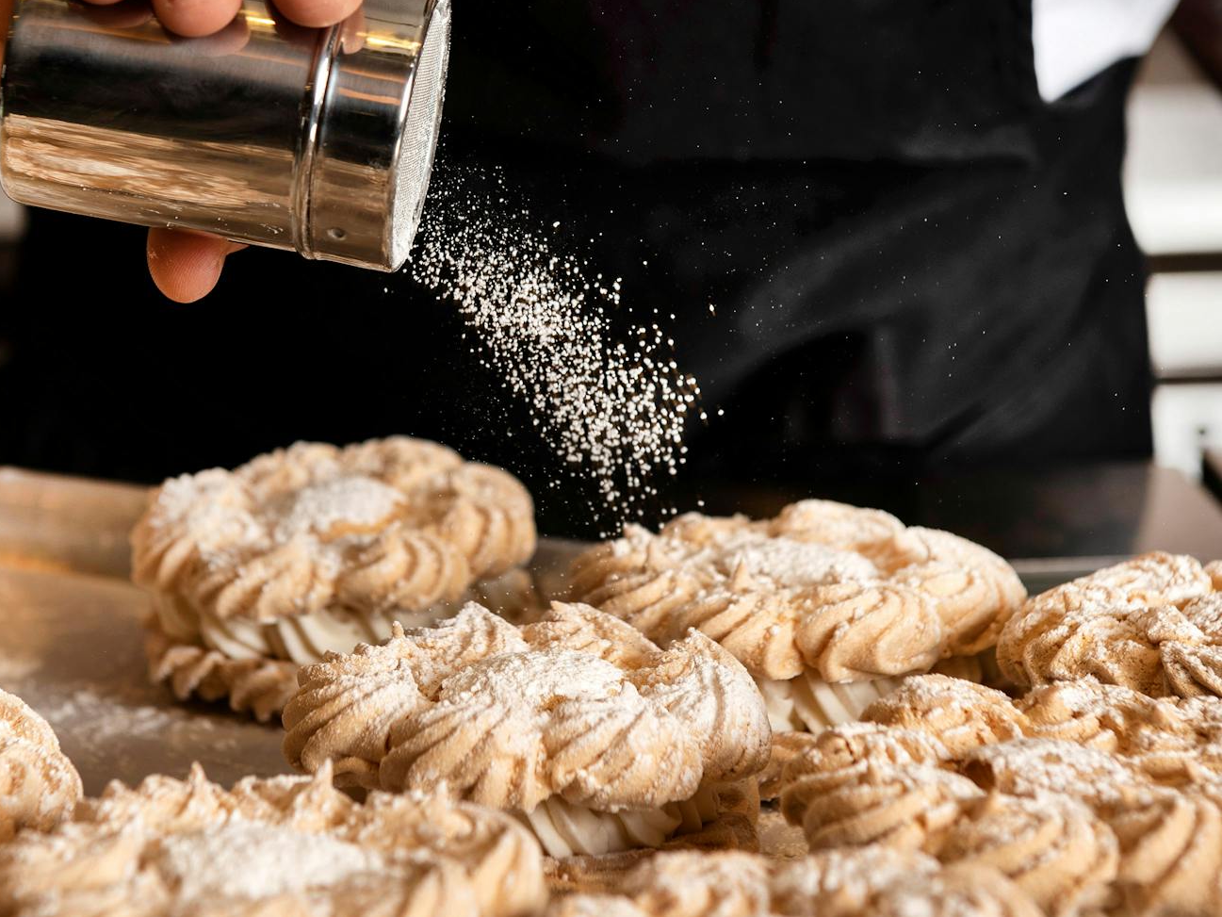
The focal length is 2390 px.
The estimated depth of the piped swirl cookie located at column 543, row 726 from the camera is 48 cm.
The span of the piped swirl cookie located at column 543, row 726 along its longest direction is 10 cm.
Between the stainless steel sugar shaker located at column 229, row 115 and the piped swirl cookie located at column 543, row 726, the distance is 14 cm.
